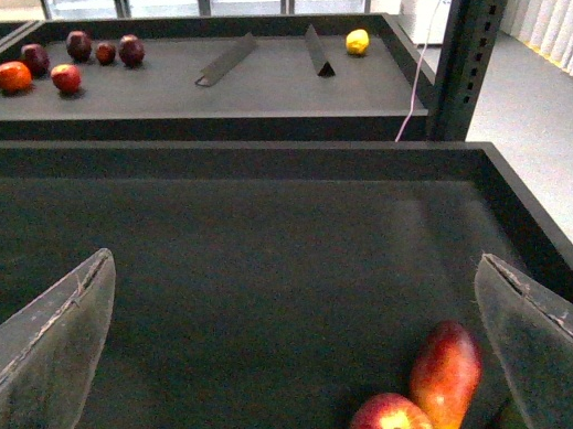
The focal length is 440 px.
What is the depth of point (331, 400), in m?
0.477
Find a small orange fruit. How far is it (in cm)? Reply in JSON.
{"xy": [13, 76], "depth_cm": 117.3}
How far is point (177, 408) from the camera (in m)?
0.474
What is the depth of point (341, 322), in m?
0.564
